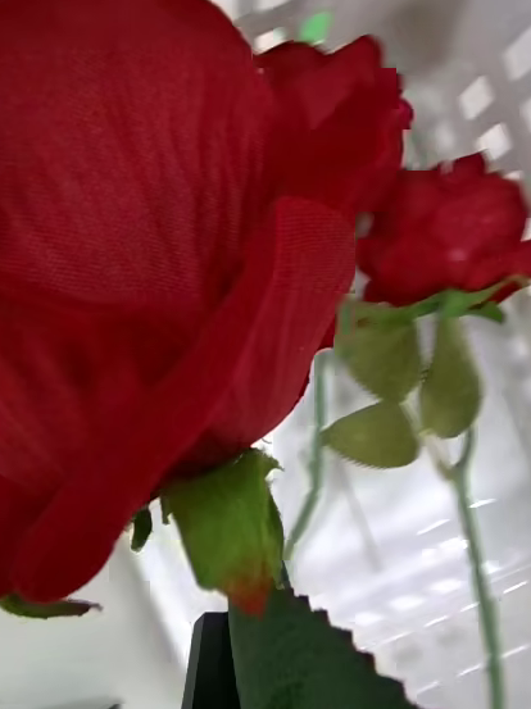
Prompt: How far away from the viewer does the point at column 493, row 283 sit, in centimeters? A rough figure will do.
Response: 23 cm.

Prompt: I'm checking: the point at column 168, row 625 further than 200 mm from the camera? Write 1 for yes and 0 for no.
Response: 1

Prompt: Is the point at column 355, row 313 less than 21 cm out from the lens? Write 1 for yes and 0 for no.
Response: 0

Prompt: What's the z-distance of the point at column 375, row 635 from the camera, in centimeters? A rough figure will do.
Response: 28 cm.

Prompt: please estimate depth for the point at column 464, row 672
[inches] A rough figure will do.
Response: 10 in.

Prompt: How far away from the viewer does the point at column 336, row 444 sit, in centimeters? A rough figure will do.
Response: 26 cm.

